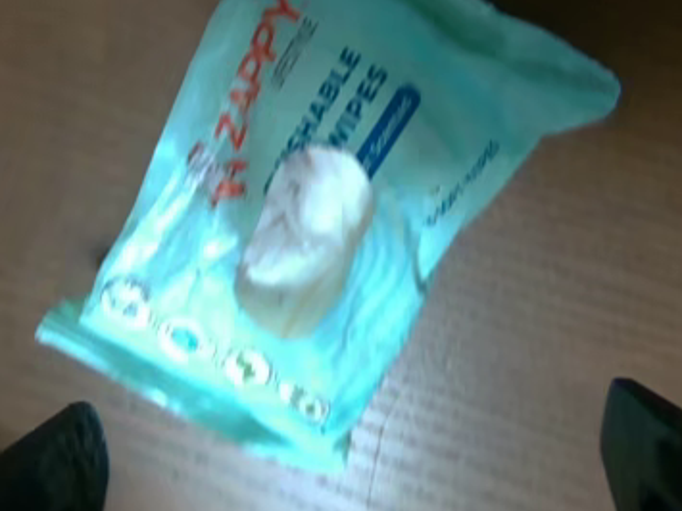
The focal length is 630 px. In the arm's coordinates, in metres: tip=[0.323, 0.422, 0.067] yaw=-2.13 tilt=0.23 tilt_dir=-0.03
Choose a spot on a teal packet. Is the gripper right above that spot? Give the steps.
Teal packet: pixel (373, 97)
Where the gripper would land: (359, 338)
Error right in the image ≈ 0.003 m
Error up in the image ≈ 0.052 m
Image right, in the arm's axes = (cos(yaw), sin(yaw)) = (cos(-2.13), sin(-2.13)) = (-0.531, -0.848)
Image up, in the arm's axes = (-sin(yaw), cos(yaw)) = (0.848, -0.531)
Move = error right × image right + error up × image up = 0.003 × (-0.531, -0.848) + 0.052 × (0.848, -0.531) = (0.043, -0.030) m
New position = tip + move = (0.323, 0.422) + (0.043, -0.030) = (0.366, 0.392) m
Distance to move = √(0.043² + (-0.030)²) = 0.052 m
Lined up (within 0.02 m)? 0.052 ≥ 0.02, so no
